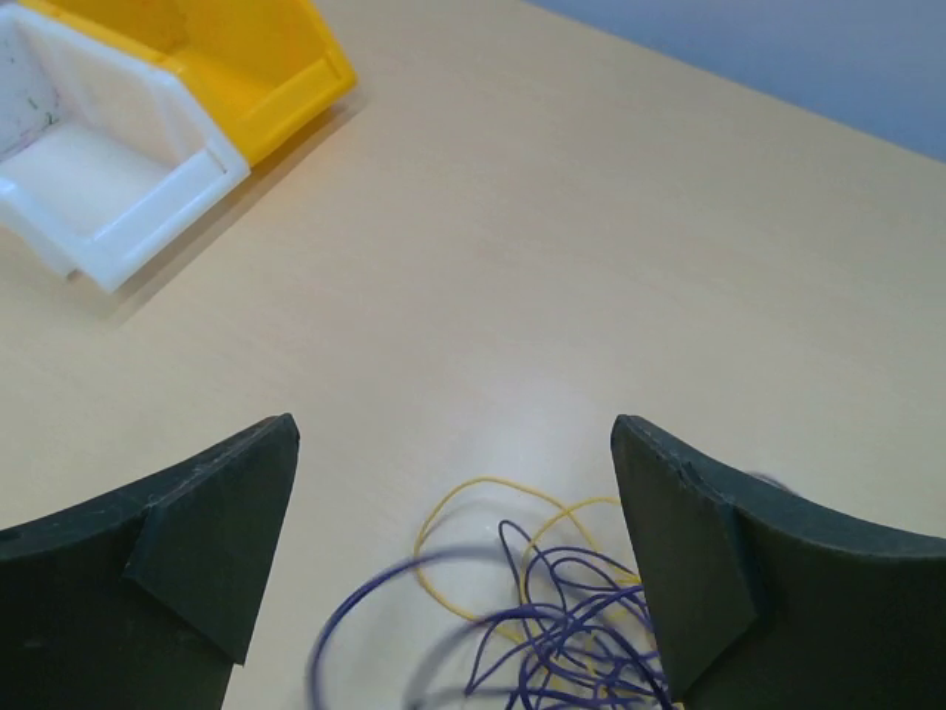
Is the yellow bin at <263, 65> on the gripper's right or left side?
left
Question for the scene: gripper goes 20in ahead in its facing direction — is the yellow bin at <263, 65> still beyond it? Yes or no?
no
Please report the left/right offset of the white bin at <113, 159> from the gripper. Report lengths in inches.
left: 9.9in
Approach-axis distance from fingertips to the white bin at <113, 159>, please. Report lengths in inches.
11.3in
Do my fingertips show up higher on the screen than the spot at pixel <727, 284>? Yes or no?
no
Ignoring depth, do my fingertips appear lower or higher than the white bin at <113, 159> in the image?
lower
